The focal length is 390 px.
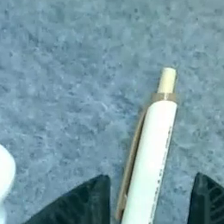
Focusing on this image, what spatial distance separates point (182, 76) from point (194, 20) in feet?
0.076

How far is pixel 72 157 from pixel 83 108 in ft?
0.065

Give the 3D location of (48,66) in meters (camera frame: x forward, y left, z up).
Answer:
(0.162, 0.026, 0.019)

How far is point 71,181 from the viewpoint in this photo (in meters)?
0.147

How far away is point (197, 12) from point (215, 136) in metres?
0.050

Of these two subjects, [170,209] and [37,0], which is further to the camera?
[37,0]

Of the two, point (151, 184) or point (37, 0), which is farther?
point (37, 0)

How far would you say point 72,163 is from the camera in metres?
0.149

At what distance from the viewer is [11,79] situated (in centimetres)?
16.5

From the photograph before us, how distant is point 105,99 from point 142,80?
1.6 centimetres

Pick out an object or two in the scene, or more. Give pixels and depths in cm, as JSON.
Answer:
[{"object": "cream pen", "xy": [145, 165], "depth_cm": 13.0}]

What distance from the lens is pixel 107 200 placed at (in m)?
0.130

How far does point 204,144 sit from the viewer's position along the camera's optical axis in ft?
0.451

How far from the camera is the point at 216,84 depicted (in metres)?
0.142

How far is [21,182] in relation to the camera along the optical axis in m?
0.152

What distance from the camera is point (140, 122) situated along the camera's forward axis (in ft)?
0.468

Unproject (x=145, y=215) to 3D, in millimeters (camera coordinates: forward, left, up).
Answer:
(126, -11, -34)
